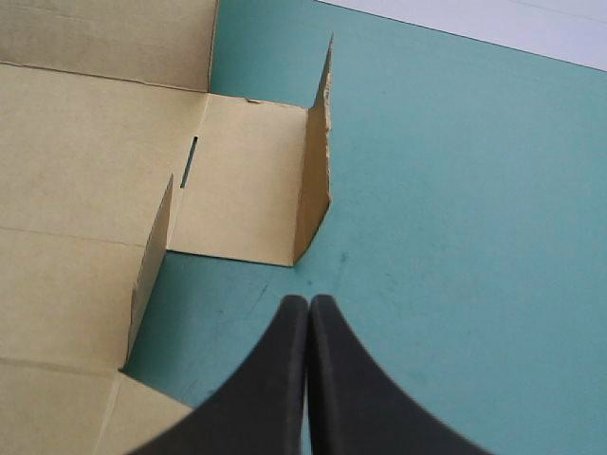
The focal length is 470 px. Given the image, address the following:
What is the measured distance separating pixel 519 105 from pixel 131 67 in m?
0.417

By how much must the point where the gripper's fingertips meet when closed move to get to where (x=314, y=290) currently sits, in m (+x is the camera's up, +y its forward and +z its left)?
(-0.036, 0.251, -0.008)

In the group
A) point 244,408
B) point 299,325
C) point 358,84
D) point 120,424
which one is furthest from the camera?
point 358,84

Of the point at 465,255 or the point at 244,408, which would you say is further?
the point at 465,255

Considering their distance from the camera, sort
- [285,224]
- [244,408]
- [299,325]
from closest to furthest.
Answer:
[244,408], [299,325], [285,224]

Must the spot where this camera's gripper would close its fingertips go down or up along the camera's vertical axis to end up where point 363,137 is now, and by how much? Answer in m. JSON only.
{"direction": "up", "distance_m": 0.101}

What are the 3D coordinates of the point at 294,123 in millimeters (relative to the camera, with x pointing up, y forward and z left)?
(82, 471, 8)

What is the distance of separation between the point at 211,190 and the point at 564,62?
0.466m

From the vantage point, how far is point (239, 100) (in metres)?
0.479

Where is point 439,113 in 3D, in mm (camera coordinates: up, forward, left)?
(99, 506, -148)

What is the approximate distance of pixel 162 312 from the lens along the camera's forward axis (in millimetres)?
350

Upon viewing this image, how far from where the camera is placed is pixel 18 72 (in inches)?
18.29

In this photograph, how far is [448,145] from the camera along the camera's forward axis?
0.480m

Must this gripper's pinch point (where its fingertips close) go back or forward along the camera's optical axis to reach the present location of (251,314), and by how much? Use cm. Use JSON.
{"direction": "forward", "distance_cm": 23.4}

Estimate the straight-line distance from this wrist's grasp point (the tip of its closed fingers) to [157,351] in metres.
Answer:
0.247

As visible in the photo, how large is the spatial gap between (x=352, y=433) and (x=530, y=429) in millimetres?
337

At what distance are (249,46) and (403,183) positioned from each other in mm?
237

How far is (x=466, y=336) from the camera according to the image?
367 mm

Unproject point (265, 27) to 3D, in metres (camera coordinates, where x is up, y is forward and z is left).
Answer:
(0.210, 0.552, 0.044)

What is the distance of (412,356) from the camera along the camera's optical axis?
1.159 ft

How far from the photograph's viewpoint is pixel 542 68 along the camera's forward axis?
1.870ft

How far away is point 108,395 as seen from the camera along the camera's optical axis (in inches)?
12.33

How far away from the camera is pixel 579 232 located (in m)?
0.437

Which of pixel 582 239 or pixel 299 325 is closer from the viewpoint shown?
pixel 299 325

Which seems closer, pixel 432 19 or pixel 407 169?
pixel 407 169

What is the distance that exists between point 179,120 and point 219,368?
0.786 feet

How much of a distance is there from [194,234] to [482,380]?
9.79 inches
